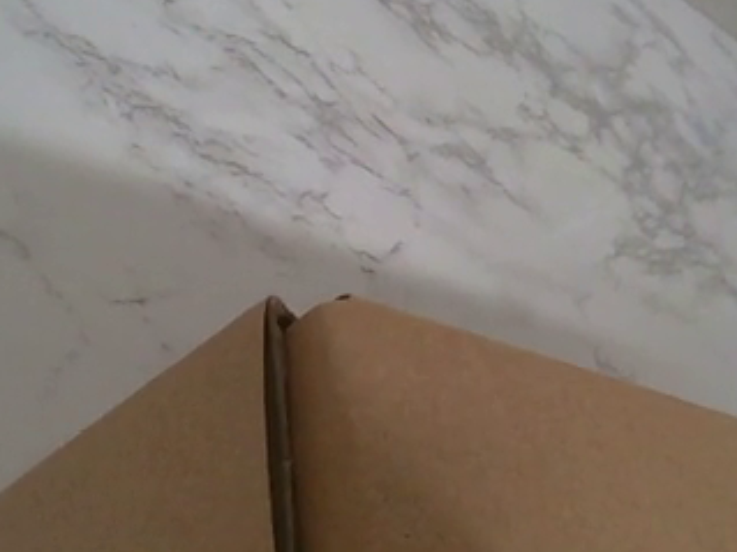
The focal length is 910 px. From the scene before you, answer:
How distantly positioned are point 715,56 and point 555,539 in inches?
26.58

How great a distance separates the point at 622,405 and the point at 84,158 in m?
0.202

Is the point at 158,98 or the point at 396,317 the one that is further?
the point at 158,98

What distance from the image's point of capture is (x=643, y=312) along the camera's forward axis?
48.4 cm

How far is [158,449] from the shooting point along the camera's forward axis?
4.83 inches

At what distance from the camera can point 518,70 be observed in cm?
49.4

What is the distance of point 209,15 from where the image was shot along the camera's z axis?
0.350m

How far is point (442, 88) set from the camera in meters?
0.437

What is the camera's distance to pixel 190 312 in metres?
0.290

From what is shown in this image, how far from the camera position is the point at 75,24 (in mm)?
305

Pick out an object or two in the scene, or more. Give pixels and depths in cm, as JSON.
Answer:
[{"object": "box", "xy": [611, 516], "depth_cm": 12.3}]

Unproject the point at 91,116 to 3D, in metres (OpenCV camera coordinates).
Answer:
(-0.090, -0.052, 0.295)

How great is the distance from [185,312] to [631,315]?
0.271 meters

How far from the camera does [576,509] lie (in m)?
0.119

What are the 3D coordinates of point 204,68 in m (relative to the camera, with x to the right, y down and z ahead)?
(-0.061, -0.076, 0.337)

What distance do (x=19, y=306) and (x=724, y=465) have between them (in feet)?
0.620

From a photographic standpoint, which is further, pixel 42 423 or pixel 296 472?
pixel 42 423

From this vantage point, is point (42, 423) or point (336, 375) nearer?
point (336, 375)
